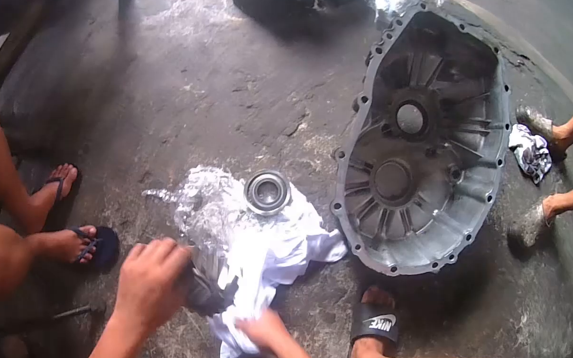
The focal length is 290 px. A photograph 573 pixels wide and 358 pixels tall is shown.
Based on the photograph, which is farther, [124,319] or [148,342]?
[148,342]

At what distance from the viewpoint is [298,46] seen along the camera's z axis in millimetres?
808

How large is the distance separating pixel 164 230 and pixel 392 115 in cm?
62.6

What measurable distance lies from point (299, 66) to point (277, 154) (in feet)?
0.908

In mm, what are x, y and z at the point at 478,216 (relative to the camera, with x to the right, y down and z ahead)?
(400, 61, 500)

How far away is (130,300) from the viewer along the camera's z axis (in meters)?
0.296

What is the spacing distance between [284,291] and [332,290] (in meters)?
0.116

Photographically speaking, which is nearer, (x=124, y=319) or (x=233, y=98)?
(x=124, y=319)

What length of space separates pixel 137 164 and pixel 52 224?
0.344 meters

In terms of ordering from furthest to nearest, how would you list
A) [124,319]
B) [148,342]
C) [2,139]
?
[148,342], [2,139], [124,319]

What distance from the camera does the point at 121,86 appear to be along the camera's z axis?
775 mm

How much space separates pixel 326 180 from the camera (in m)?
0.719

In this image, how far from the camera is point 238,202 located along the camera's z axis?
2.210ft

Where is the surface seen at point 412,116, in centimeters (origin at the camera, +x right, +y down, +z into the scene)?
(36.3, -18.4, 76.8)

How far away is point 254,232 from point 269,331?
0.249 m

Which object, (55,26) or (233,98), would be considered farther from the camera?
(55,26)

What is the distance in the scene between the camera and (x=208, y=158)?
0.722 meters

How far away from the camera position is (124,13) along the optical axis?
848 millimetres

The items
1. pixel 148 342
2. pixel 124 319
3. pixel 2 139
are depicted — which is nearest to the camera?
pixel 124 319

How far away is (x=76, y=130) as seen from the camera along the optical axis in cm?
74.3

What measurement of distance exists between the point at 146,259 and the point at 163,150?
1.539ft

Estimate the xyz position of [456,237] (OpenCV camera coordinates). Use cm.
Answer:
(35.9, 10.8, 52.2)

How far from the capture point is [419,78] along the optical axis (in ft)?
1.996
